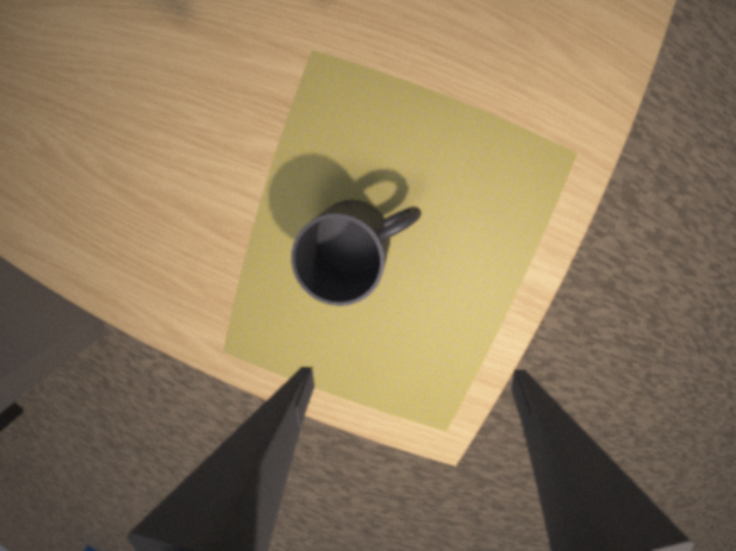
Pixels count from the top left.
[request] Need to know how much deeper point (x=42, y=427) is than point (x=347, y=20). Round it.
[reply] approx. 1.52m
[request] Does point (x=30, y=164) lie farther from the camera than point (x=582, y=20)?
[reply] yes
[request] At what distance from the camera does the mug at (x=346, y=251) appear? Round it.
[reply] approx. 0.42m
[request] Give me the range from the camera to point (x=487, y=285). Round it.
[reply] approx. 0.42m
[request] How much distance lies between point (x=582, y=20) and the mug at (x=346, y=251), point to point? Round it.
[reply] approx. 0.33m
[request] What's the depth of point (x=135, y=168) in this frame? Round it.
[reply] approx. 0.43m
